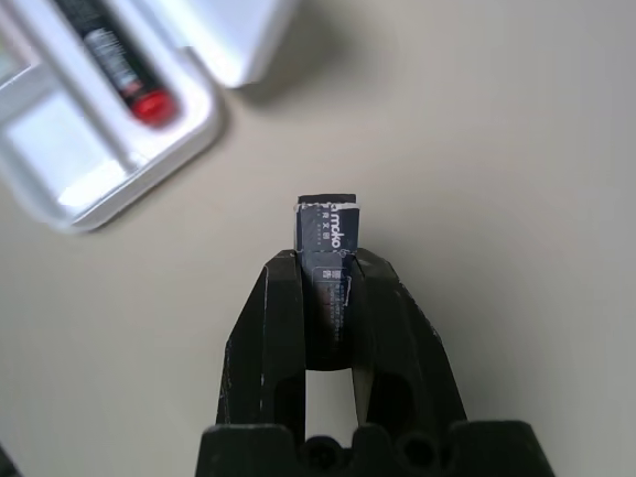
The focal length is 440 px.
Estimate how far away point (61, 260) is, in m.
0.180
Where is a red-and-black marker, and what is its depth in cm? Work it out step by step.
Location: (137, 85)
Endpoints: (92, 56), (123, 34)
Size in pixels = √((123 - 92)² + (56 - 34)²) = 38 px
Physical size ≈ 1.5 cm
Depth = focal length × physical size / size in pixels = 440 × 1.5 / 38 = 17.4 cm
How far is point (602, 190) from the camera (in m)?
0.192
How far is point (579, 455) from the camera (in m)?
0.185
